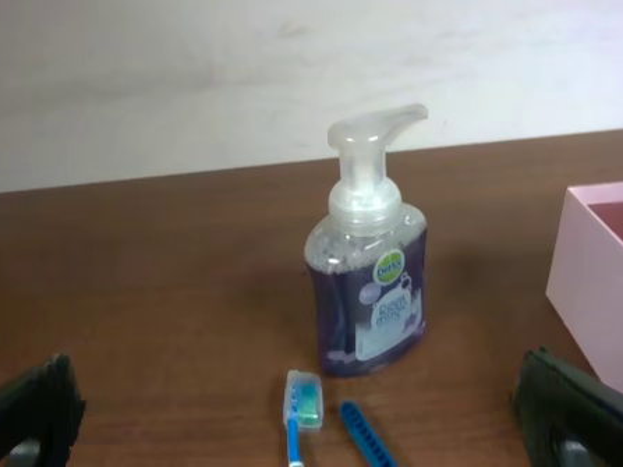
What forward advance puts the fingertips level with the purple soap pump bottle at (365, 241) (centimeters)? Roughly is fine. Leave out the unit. 15
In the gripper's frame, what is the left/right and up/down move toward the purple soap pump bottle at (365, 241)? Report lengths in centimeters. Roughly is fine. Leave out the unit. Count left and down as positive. -4, 5
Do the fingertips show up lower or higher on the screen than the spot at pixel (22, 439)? higher
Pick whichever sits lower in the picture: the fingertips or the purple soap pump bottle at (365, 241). the fingertips
